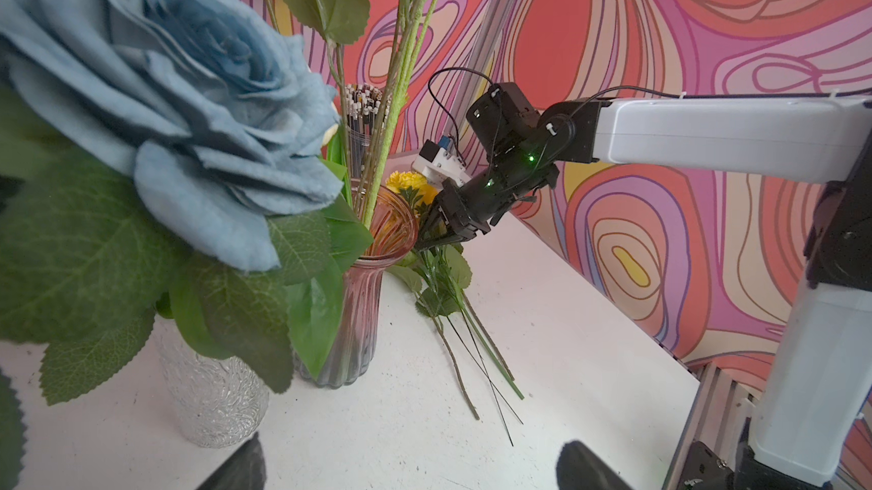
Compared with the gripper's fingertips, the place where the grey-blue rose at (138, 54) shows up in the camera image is higher.
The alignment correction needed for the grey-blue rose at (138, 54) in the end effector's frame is 6 centimetres left and 9 centimetres up.
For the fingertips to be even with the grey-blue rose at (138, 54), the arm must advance 2 centimetres.
